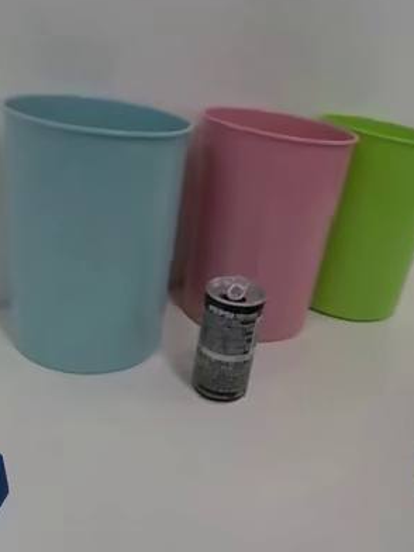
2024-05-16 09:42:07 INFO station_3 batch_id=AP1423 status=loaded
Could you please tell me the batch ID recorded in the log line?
The batch ID recorded in the log line is AP1423.
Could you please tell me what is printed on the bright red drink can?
The drink can isn't bright red; it is black and grey, with small light print on its side.
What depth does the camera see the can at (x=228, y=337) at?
~46.6 centimeters.
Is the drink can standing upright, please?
Yes, the drink can is standing upright.
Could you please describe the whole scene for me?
Three open-topped bins in blue, pink and green stand in a row on a white surface against a pale wall. A dark drink can with silver ends stands in front of them. A small piece of something dark blue shows at the left edge of the photo.
